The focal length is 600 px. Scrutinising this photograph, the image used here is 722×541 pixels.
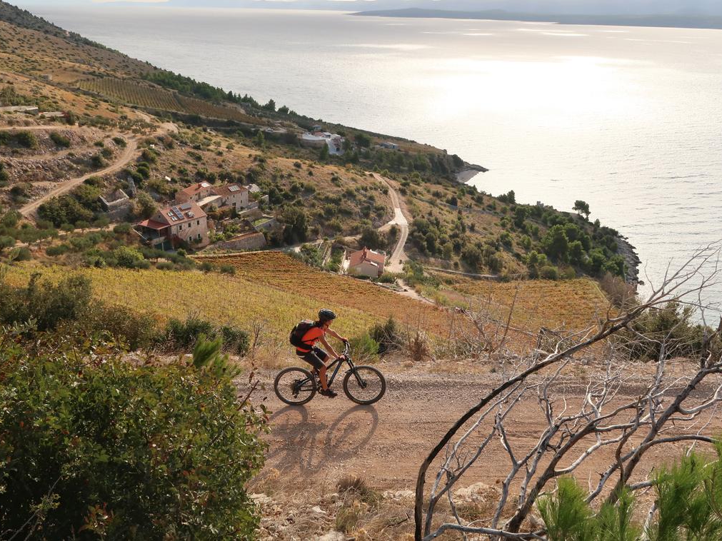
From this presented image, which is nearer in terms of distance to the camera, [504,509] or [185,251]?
[504,509]

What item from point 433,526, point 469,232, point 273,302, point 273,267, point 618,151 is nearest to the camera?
point 433,526

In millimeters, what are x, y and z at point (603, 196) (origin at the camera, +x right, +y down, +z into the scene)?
(21895, -6668, 53050)

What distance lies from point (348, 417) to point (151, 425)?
13.8 ft

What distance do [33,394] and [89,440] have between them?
0.55 meters

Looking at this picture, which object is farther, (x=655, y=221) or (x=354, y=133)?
(x=354, y=133)

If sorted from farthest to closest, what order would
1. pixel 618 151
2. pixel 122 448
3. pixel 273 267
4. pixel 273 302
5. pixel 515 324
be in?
pixel 618 151
pixel 273 267
pixel 273 302
pixel 515 324
pixel 122 448

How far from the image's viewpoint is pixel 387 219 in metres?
44.2

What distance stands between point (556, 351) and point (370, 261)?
29059mm

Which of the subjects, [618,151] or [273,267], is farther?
[618,151]

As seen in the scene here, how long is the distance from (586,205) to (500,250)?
11.6 meters

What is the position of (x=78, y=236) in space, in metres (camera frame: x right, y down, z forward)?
(-13.00, -1.56, 28.00)

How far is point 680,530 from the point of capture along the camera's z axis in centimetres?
265

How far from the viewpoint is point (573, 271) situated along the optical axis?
127 ft

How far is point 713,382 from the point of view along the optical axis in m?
8.90

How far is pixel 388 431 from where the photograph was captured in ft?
24.4

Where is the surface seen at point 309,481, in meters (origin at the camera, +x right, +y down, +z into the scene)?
(-0.54, 2.22, 6.32)

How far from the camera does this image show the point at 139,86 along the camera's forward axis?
237 feet

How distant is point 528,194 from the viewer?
191 feet

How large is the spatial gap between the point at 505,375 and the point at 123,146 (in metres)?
37.0

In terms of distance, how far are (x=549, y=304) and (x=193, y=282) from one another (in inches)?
630

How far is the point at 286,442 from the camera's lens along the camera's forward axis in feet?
23.1

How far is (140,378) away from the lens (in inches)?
162
